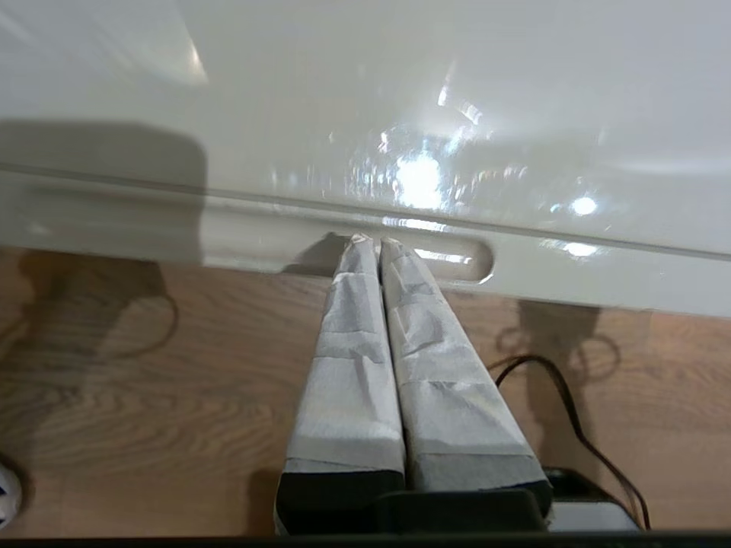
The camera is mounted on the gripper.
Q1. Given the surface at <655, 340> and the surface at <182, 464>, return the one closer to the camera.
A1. the surface at <182, 464>

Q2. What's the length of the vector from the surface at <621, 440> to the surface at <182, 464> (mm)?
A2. about 743 mm

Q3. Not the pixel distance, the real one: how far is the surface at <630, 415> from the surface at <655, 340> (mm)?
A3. about 137 mm

